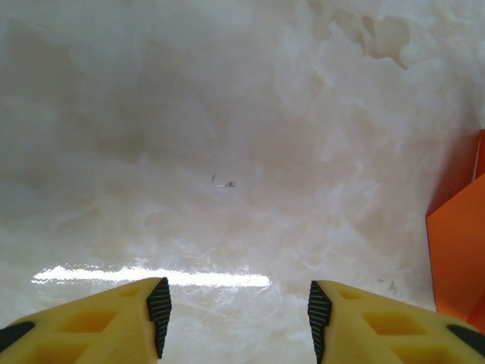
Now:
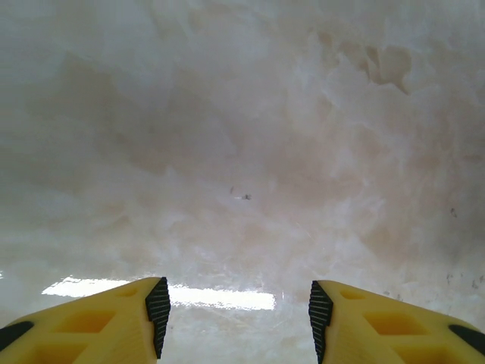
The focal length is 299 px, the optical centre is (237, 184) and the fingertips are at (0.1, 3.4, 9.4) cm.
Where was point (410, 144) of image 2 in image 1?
[408, 125]
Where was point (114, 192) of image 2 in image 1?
[80, 182]
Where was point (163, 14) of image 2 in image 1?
out of view
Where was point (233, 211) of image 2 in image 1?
[216, 201]
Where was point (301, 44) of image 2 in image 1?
[289, 12]
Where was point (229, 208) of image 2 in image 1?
[211, 198]
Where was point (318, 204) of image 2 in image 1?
[309, 190]
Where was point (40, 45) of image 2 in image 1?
out of view
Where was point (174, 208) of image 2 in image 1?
[150, 198]
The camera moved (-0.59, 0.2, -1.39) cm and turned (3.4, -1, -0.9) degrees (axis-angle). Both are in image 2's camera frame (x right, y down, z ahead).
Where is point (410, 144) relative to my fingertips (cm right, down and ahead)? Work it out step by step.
Same point in image 1: (408, 125)
Lens distortion: small
With the camera's turn undone = (408, 125) rotated by (-3.4, 1, 0.9) degrees = (414, 145)
Disparity in x = 414 - 410 = 4 px, too small to triangulate
Estimated depth ≈ 20.8 cm
Right of the camera ≈ 12.2 cm
Down from the camera ≈ -2.8 cm
From the fingertips = (right, down, depth) - fingertips = (12.2, -2.8, 20.8) - (0.1, 3.4, 9.4) = (12.1, -6.2, 11.4) cm
Between the fingers? no
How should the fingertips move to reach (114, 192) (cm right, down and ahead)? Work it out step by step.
Same point in image 1: (80, 182)
Lens distortion: small
With the camera's turn undone = (80, 182) rotated by (-3.4, 1, 0.9) degrees = (86, 197)
Disparity in x = 86 - 114 = -28 px
Pixels from centre = 86 - 237 = -151 px
Depth = (focal length · move right - pixels from centre · move ahead) / disparity = (299 · (-0.59) - (-151) · (-1.39)) / (-28) = (-176.41 - 209.89) / (-28) = -386.3 / (-28) = 13.8 cm
Right of the camera = (x - centre x) · depth / focal length = (114 - 237) · 13.8 / 299 = -5.7 cm
Down from the camera = (y - centre y) · depth / focal length = (192 - 184) · 13.8 / 299 = 0.4 cm
From the fingertips = (right, down, depth) - fingertips = (-5.7, 0.4, 13.8) - (0.1, 3.4, 9.4) = (-5.8, -3.0, 4.4) cm
Between the fingers? no
